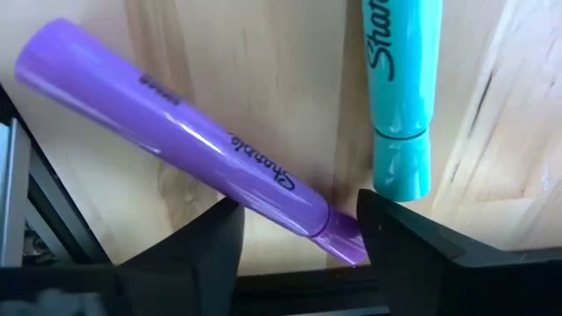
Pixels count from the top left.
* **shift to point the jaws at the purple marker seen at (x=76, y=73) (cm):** 5.8 left; 5.0 up
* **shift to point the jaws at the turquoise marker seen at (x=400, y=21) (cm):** 1.7 right; 6.2 up
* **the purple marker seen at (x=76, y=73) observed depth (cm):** 6.6
